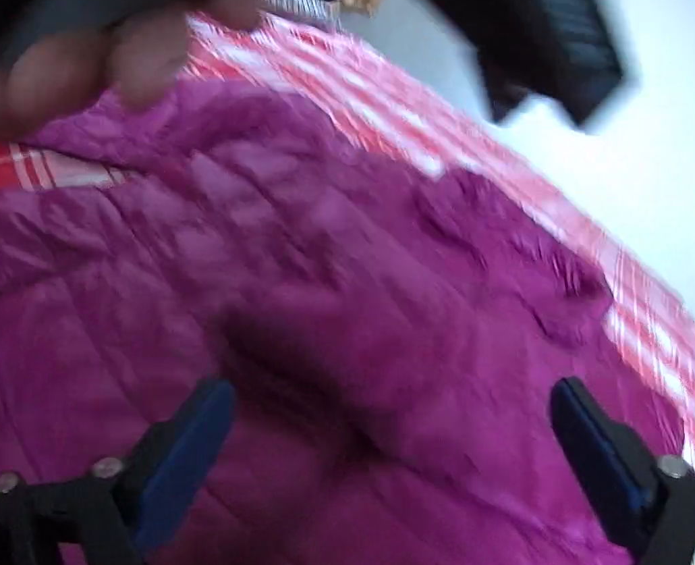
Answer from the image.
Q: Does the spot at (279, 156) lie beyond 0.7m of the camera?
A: no
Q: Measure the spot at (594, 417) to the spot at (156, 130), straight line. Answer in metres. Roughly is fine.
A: distance from the spot at (594, 417) to the spot at (156, 130) is roughly 0.33m
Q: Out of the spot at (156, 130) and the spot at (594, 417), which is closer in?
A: Comparing how far the spot at (156, 130) and the spot at (594, 417) are from the camera, the nearer is the spot at (594, 417).
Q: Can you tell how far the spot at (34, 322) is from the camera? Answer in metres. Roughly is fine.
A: The spot at (34, 322) has a depth from the camera of 0.13m.
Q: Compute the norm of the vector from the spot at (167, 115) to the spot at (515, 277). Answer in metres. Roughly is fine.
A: distance from the spot at (167, 115) to the spot at (515, 277) is roughly 0.36m
